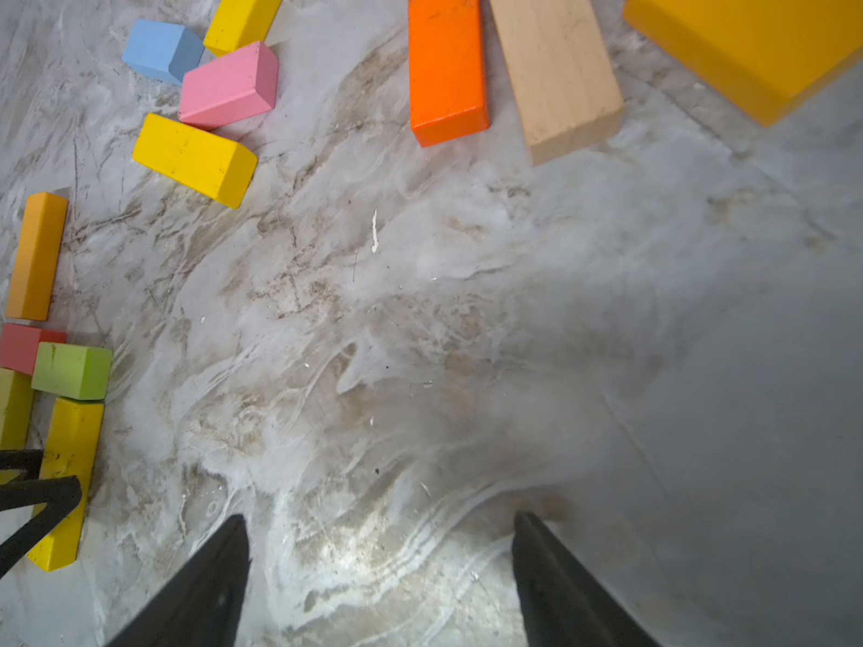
Should the TCP slide left or right to align with the light blue block at pixel (163, 50)? left
Compute the distance from the fingertips to the yellow bar at pixel (72, 441). (in cm) No need to be exact. Don't use digits. twenty-two centimetres
How far do the arm's fingertips sit from the pink block at pixel (228, 89), in cm? No need to be exact. Don't use digits. twenty-one centimetres
Should the TCP slide left or right to align with the orange block at pixel (446, 50)? right
depth of the orange block at pixel (446, 50)
(in cm) No need to be exact. Don't use digits. fourteen centimetres
